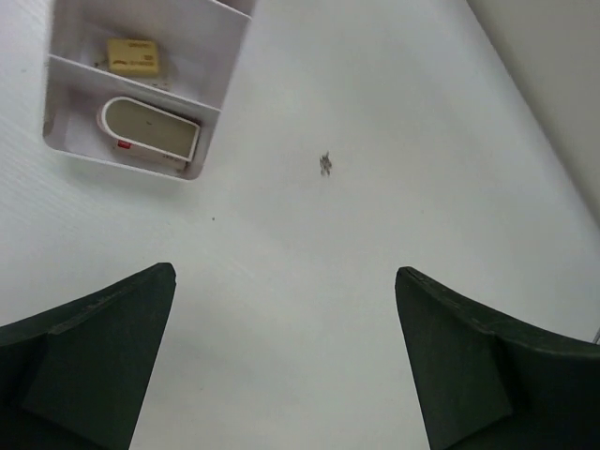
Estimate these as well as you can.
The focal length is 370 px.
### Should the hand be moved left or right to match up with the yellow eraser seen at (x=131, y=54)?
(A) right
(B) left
B

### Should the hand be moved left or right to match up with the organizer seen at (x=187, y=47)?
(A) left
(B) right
A

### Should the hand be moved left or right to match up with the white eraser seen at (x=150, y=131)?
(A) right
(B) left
B

